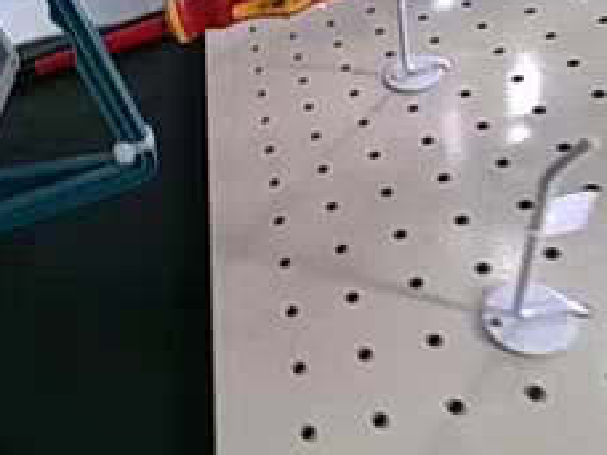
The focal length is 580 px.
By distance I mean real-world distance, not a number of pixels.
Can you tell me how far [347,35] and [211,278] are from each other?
0.201 m

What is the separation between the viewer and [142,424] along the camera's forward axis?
271 millimetres

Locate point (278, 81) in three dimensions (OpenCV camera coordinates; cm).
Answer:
(-1.8, -10.0, 39.1)

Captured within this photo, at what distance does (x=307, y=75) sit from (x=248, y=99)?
4.2cm

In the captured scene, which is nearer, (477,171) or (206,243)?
(477,171)

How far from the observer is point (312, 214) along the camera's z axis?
1.016 ft

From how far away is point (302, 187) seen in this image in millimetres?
323

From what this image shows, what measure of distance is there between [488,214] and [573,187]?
0.128ft

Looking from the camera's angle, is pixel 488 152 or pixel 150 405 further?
pixel 488 152

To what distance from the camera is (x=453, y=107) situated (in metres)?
0.334

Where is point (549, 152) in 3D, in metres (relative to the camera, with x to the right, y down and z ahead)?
(0.118, -0.037, 0.299)

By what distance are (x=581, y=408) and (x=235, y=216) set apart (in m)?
0.182

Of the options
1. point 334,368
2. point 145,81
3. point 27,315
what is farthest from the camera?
point 145,81

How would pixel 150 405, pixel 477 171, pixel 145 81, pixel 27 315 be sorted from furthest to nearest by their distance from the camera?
pixel 145 81
pixel 27 315
pixel 477 171
pixel 150 405

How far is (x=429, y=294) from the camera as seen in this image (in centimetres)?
26.5

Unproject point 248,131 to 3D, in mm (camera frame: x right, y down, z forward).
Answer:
(-36, -61, 365)

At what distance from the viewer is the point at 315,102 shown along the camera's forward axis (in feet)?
1.206

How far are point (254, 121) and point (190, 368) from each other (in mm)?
165

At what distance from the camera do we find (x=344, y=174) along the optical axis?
1.055ft

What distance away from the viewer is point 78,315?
1.060 feet

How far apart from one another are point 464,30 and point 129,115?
9.53 inches

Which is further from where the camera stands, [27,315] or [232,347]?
[27,315]

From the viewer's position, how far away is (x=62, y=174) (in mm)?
250
